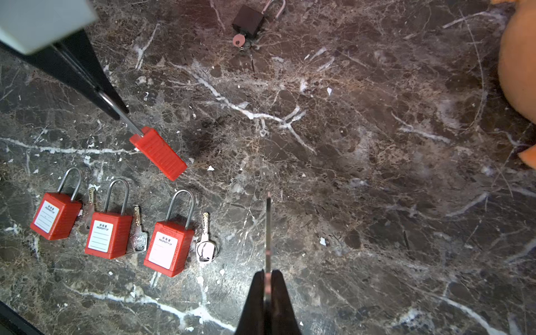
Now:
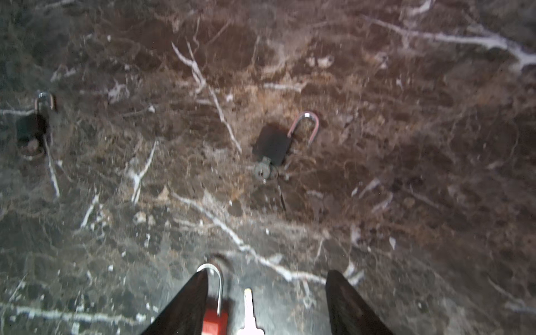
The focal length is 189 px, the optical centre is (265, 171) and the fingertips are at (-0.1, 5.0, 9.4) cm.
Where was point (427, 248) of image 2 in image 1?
[353, 93]
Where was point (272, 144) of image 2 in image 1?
[246, 17]
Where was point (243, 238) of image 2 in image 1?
[220, 92]
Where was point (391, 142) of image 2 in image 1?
[339, 21]
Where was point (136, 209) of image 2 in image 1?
[139, 74]
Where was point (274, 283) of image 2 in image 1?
[240, 121]
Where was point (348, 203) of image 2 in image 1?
[301, 65]
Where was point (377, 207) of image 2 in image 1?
[322, 67]
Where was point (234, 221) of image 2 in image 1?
[214, 80]
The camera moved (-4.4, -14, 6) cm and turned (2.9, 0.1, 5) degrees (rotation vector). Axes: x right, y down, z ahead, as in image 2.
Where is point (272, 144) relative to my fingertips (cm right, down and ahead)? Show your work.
Same point in image 1: (246, 17)
Lens distortion: small, but non-square pixels can throw off triangulation
Depth: about 18.6 cm
Right of the camera: about 0.6 cm
Down from the camera: about -2.5 cm
From the fingertips = (right, down, depth) - fingertips = (0.6, -2.5, 18.6) - (-0.1, 5.0, 9.4) = (0.7, -7.5, 9.2) cm
If I closed now, would that point be between the fingertips? no
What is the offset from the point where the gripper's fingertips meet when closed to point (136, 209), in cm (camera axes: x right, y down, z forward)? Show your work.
Same point in image 1: (139, 74)
Lens distortion: small, but non-square pixels can throw off triangulation
Depth: about 21.4 cm
Right of the camera: about -14.6 cm
Down from the camera: about 3.9 cm
From the fingertips = (right, down, depth) - fingertips = (-14.6, 3.9, 21.4) - (-0.1, 5.0, 9.4) = (-14.5, -1.1, 12.0) cm
If I closed now, would that point be between the fingertips? no
